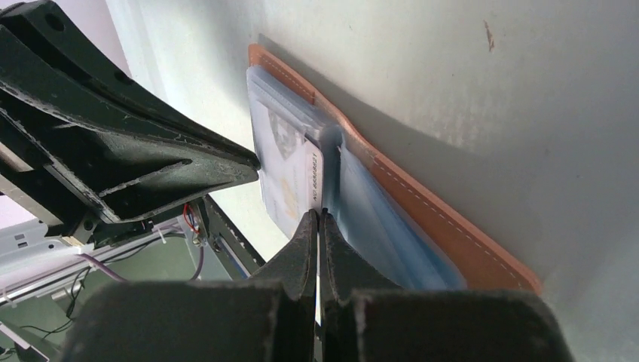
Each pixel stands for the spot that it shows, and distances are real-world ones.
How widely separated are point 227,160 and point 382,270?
96 millimetres

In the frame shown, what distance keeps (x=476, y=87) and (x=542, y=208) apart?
3.4 centimetres

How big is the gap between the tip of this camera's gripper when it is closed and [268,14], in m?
0.098

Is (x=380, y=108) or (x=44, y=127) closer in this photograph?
(x=380, y=108)

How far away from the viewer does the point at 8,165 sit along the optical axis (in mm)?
140

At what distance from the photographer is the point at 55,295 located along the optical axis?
75.4 centimetres

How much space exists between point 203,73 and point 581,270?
0.875 feet

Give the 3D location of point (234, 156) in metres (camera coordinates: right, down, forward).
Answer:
(-0.047, -0.013, 0.173)

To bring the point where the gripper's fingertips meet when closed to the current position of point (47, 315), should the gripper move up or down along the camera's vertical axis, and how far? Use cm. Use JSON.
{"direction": "down", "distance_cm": 30.0}

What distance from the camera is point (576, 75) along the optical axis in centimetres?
6.5

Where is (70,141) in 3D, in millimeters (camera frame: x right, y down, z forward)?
(-117, -19, 150)

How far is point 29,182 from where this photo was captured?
0.488 ft

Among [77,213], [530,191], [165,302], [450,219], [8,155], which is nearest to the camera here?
[165,302]

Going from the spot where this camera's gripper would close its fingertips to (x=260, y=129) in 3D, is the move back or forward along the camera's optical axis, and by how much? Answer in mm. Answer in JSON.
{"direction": "forward", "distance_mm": 19}

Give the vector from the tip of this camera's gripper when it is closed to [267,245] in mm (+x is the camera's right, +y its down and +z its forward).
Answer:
(-47, 39, 135)

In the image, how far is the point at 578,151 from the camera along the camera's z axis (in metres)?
0.069

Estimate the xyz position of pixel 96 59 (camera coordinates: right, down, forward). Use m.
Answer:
(-0.109, -0.059, 0.155)

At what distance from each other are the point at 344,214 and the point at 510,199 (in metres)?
0.068

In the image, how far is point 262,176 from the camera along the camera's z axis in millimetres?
190

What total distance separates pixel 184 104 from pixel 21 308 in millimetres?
736

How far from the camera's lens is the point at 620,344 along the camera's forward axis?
0.076 meters

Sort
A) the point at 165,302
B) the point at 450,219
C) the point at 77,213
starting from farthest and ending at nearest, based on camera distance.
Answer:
the point at 77,213 → the point at 450,219 → the point at 165,302

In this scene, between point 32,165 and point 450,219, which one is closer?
point 450,219

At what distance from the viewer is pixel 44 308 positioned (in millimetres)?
749

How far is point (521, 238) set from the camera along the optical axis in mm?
87

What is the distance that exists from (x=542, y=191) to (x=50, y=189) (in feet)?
0.665

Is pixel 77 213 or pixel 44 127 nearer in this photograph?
pixel 44 127
